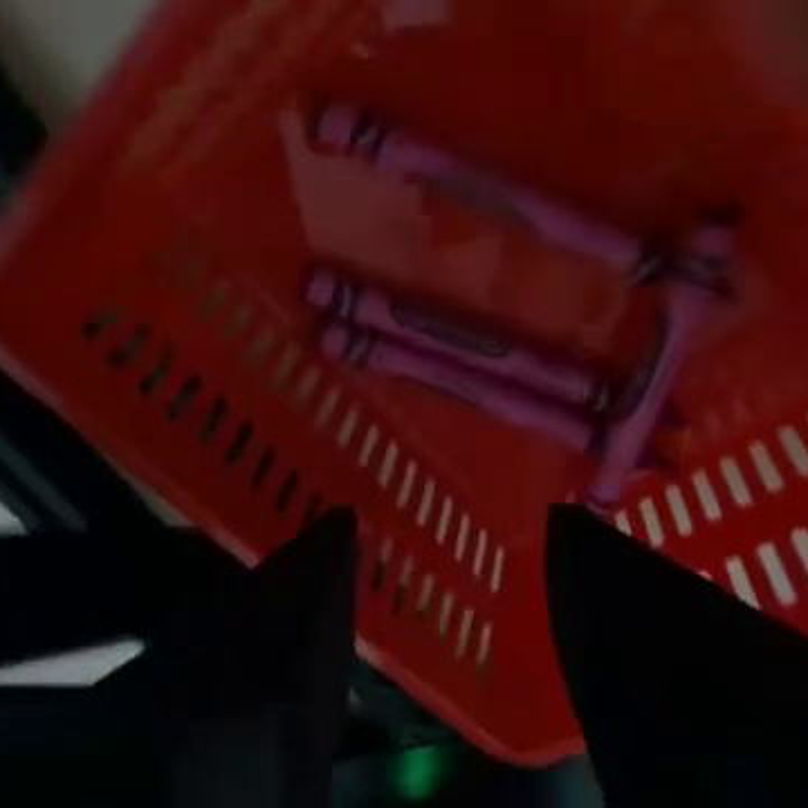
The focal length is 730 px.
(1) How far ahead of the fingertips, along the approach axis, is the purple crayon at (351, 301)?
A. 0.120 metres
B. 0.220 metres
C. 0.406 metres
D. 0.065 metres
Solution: D.
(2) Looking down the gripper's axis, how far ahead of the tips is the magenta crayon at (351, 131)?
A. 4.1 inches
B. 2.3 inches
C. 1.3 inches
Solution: B.
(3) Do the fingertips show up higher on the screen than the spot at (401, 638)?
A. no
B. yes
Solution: B.
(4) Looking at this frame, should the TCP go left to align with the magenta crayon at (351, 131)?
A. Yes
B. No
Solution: A.
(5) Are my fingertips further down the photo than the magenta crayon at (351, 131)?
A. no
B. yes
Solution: B.
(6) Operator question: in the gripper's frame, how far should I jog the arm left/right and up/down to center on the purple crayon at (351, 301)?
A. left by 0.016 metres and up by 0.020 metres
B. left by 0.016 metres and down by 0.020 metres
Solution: A.
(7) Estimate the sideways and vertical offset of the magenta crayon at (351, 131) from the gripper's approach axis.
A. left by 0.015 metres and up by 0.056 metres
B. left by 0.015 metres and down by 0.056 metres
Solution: A.
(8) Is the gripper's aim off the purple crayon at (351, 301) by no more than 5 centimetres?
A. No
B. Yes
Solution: B.
